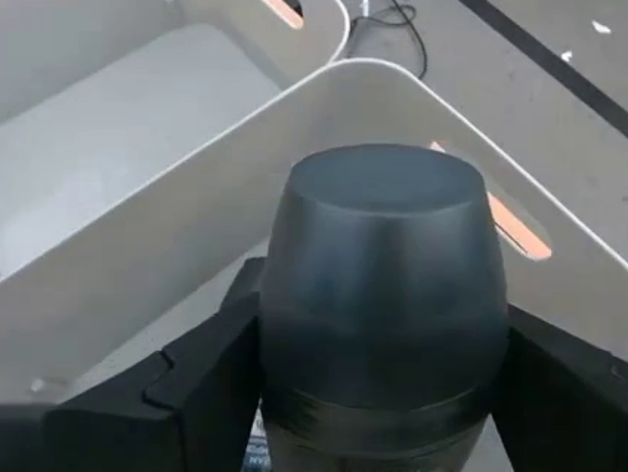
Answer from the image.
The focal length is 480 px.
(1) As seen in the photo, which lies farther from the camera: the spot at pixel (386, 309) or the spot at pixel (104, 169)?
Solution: The spot at pixel (104, 169) is the farther one.
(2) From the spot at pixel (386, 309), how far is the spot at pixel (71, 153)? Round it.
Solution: 22 centimeters
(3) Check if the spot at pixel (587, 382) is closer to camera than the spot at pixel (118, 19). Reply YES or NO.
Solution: YES
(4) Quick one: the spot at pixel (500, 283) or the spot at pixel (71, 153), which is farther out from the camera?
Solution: The spot at pixel (71, 153) sits farther back.
